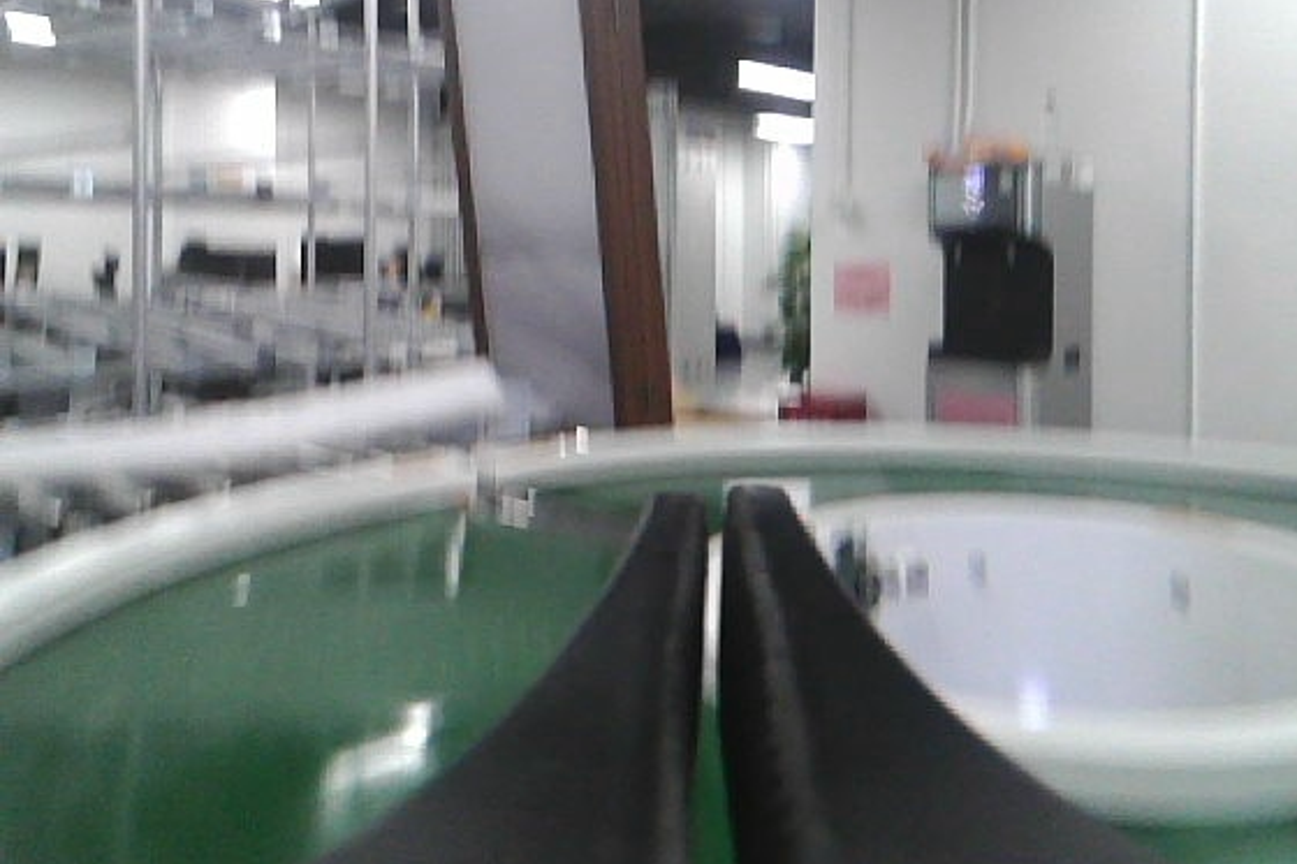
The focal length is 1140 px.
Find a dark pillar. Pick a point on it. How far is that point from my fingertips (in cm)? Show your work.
Where the fingertips would meet: at (708, 570), depth ≈ 12.0 cm
Dark pillar: at (614, 147), depth ≈ 204.1 cm
Forward = object depth - fingertip depth = 204.1 - 12.0 = 192.1 cm
Right of the fingertips ≈ -16.3 cm
Down from the fingertips ≈ -27.5 cm
Total distance = sqrt(forward^2 + right^2 + down^2) = sqrt(192.1^2 + (-16.3)^2 + (-27.5)^2) = 194.7 cm
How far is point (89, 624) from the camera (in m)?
0.863
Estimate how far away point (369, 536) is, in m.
1.119
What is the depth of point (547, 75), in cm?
213.3
